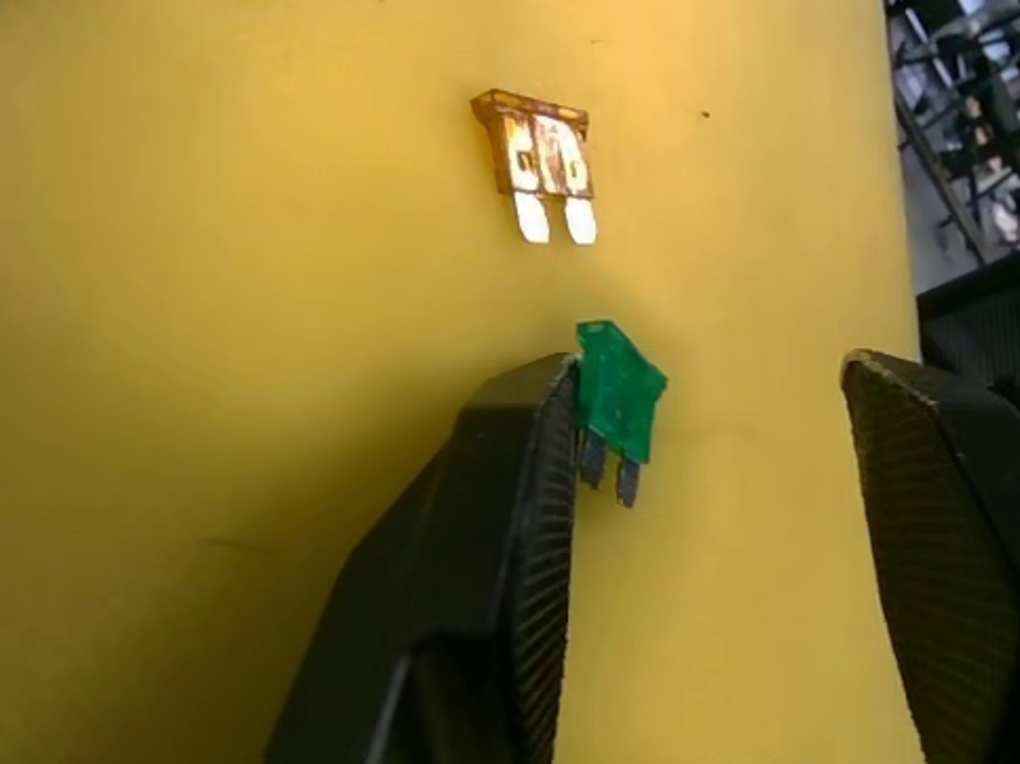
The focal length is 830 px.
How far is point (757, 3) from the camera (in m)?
0.185
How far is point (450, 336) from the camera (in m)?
0.089
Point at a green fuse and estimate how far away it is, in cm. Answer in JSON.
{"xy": [624, 387], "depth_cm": 10.0}
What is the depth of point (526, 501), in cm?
6.3
